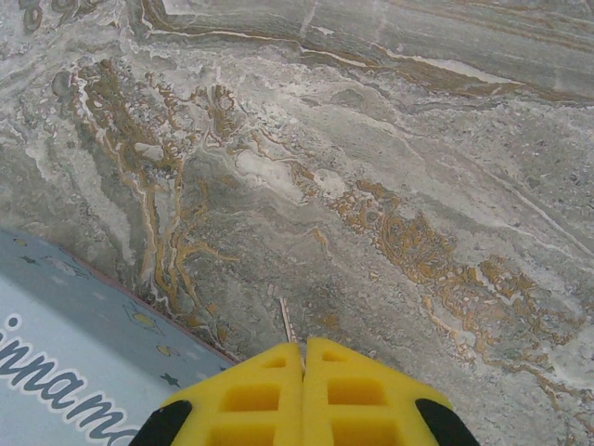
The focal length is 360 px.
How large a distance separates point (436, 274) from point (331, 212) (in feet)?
0.186

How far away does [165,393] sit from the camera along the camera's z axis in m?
0.095

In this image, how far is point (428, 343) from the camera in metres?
0.161

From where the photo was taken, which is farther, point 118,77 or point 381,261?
point 118,77

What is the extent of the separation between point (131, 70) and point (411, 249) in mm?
175

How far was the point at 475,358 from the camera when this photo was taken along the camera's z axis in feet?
0.521

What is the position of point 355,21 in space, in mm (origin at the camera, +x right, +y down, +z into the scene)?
(31, -112, 200)

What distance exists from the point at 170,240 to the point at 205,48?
107mm

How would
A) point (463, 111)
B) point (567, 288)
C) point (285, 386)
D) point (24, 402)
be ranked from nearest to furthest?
point (285, 386)
point (24, 402)
point (567, 288)
point (463, 111)

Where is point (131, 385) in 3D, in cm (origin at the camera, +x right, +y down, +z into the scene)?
(-4.4, 4.3, 9.5)

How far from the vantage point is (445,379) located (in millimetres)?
157

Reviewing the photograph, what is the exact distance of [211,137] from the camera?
18.6 cm

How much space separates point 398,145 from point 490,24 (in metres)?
0.090

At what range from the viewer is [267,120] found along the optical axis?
0.615 feet

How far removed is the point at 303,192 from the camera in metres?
0.178

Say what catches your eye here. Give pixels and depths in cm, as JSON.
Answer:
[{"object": "key", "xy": [286, 321], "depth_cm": 16.4}]

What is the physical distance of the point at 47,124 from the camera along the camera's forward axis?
19.0 cm

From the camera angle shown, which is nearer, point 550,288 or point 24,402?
point 24,402
